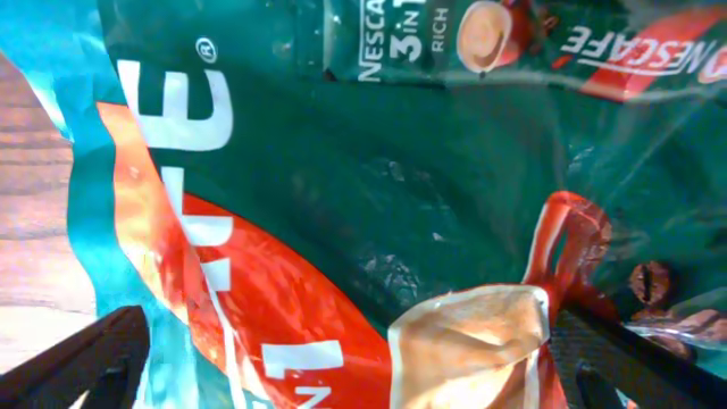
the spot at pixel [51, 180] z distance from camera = 0.13 metres
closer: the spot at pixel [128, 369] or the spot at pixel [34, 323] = The spot at pixel [128, 369]
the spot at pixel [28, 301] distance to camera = 0.15 metres
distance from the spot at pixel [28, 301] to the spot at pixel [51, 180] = 0.06 metres
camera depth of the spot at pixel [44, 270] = 0.15 metres
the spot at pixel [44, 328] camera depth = 0.16 metres
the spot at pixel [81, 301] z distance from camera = 0.15 metres
